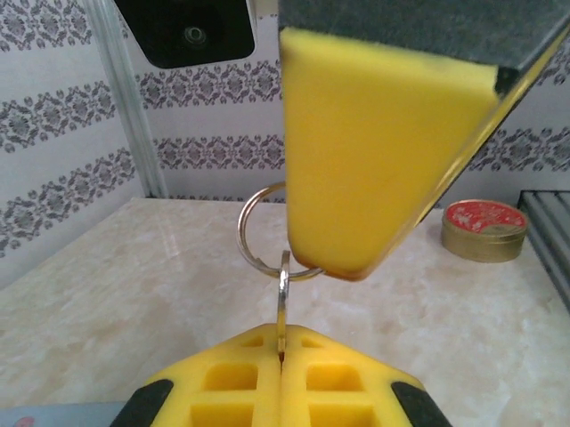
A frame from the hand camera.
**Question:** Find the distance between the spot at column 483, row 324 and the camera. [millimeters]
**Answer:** 349 millimeters.

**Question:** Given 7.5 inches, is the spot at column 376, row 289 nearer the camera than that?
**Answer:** No.

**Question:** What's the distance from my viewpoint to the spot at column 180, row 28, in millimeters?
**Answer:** 118 millimeters.

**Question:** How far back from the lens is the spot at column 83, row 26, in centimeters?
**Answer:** 62.6 centimeters.

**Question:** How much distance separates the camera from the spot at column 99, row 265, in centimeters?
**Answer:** 52.7 centimeters.

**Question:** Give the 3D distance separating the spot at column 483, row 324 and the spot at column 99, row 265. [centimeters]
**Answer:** 51.1 centimeters.

